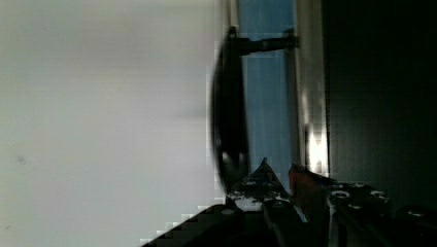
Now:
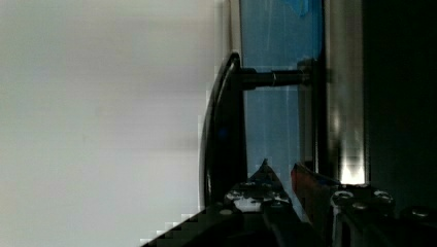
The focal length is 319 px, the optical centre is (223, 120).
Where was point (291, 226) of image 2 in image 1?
on the gripper
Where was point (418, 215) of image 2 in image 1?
on the gripper
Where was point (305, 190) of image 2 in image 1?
on the gripper
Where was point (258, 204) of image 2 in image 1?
on the gripper
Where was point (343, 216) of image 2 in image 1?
on the gripper
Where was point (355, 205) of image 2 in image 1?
on the gripper
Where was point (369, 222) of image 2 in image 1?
on the gripper
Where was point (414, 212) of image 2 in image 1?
on the gripper
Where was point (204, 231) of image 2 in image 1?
on the gripper
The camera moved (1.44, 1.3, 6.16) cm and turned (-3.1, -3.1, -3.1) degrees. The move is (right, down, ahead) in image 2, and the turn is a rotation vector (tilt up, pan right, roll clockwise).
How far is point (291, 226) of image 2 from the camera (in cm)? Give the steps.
In image 1: it moves with the camera, so can't triangulate
Depth ≈ 9.1 cm
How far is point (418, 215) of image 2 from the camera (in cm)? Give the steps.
In image 1: it moves with the camera, so can't triangulate
Depth ≈ 10.9 cm
